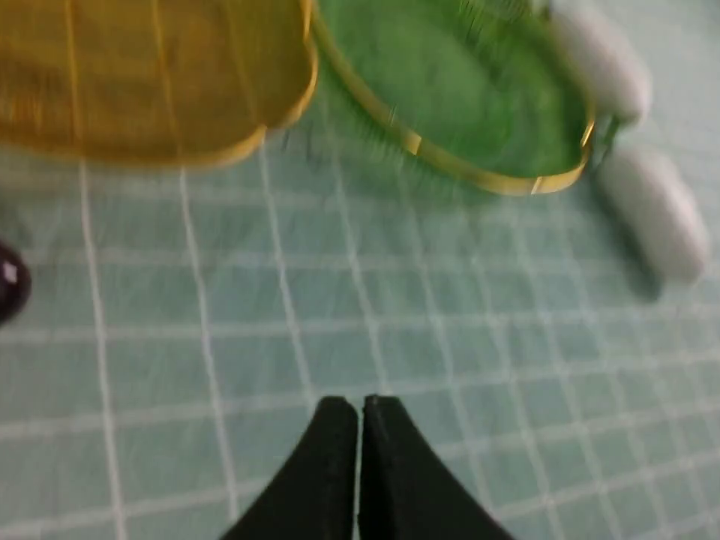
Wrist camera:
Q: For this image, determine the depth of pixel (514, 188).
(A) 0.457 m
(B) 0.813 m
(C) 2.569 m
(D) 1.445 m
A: (A)
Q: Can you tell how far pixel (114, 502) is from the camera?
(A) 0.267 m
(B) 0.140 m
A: (A)
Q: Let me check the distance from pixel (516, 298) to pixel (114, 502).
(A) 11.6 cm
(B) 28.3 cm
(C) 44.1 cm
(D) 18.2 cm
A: (B)
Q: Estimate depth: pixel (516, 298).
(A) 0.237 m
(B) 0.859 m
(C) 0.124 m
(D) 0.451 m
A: (D)
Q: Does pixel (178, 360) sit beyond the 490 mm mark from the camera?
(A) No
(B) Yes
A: (A)
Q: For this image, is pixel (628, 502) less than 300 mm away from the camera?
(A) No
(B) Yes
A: (A)
